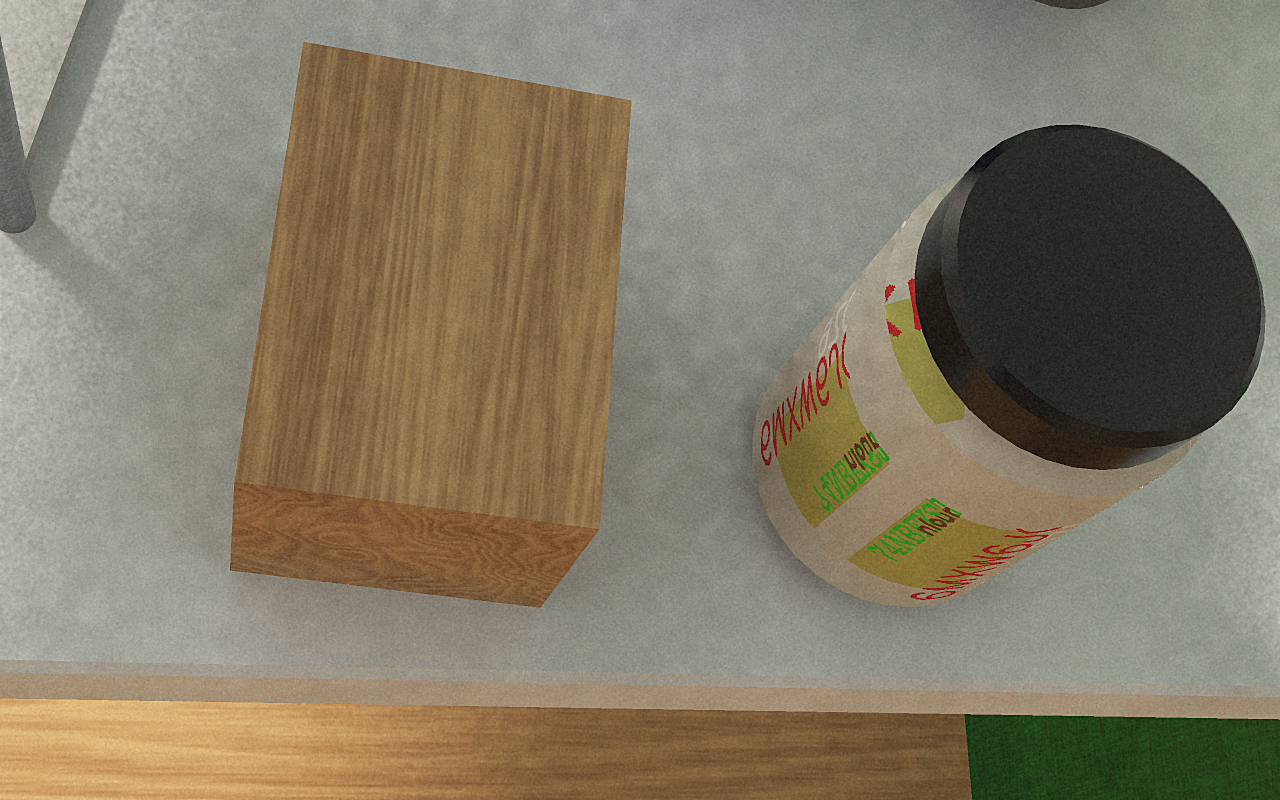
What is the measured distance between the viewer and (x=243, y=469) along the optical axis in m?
0.282

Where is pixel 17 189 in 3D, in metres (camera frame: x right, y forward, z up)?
(-0.119, 0.331, 0.040)

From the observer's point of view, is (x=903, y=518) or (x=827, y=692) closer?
(x=903, y=518)

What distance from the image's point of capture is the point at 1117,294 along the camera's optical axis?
277 millimetres

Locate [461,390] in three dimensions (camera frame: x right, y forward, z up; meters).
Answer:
(-0.031, 0.295, 0.002)

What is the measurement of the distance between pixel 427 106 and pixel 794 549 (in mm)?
116

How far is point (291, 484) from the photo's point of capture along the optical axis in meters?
0.283

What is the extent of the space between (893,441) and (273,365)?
0.106m

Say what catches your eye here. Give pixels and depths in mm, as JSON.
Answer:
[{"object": "block", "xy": [434, 332], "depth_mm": 298}]

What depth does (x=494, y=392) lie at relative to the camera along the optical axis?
0.297m

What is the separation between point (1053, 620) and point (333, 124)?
18.3 centimetres

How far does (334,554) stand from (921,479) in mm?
108

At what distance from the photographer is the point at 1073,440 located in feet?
0.884

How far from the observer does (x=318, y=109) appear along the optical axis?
0.308 metres

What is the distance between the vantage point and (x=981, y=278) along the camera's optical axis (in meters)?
0.272

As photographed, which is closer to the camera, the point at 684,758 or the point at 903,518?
the point at 903,518

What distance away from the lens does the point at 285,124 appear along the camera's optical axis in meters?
0.368

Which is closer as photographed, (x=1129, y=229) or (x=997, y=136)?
(x=1129, y=229)
